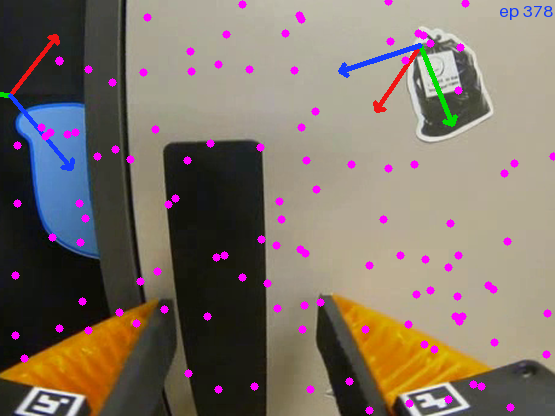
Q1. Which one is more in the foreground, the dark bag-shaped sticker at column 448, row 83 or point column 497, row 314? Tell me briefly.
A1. That would be the dark bag-shaped sticker at column 448, row 83.

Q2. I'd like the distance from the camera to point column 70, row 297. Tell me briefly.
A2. Somewhere near 26.4 inches.

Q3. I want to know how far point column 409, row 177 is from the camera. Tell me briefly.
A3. 6.4 inches.

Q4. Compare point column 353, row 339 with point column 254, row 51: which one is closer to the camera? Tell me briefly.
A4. Point column 353, row 339 is closer to the camera.

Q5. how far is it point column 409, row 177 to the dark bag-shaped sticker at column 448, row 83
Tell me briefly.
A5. ~1.9 inches

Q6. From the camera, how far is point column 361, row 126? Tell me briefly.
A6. 6.0 inches or so.

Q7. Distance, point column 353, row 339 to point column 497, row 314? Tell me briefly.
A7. Just about 5.0 inches.

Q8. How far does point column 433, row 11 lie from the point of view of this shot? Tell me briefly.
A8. That's 5.6 inches.

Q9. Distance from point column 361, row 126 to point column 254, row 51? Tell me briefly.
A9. 2.1 inches or so.

